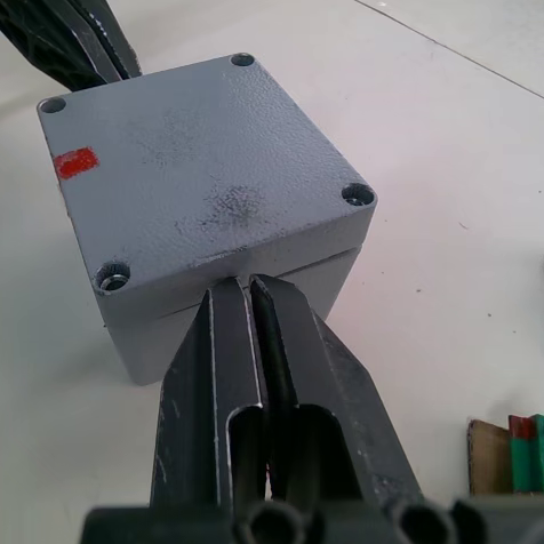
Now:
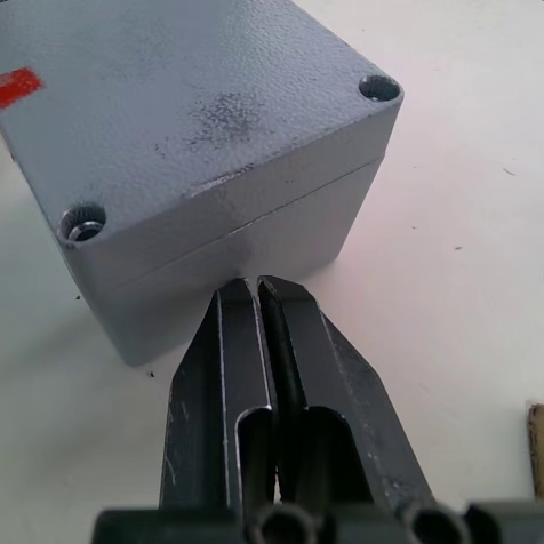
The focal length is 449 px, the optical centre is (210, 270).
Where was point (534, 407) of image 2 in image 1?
[472, 422]
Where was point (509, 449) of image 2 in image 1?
[450, 455]
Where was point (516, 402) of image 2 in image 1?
[458, 418]
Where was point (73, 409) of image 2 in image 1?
[100, 418]
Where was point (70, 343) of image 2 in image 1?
[97, 364]
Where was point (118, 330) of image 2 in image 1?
[140, 354]
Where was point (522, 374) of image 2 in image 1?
[464, 395]
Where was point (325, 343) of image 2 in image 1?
on the gripper
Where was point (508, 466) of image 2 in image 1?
[448, 469]
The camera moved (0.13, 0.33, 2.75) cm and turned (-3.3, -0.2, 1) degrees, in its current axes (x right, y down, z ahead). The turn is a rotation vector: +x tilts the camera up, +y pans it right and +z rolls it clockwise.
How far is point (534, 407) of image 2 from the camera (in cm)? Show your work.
Same point in image 1: (472, 422)
Lens distortion: too large to triangulate
Depth ≈ 10.4 cm
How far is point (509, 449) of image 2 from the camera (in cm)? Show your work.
Same point in image 1: (450, 455)
Lens distortion: too large to triangulate
Depth ≈ 10.0 cm
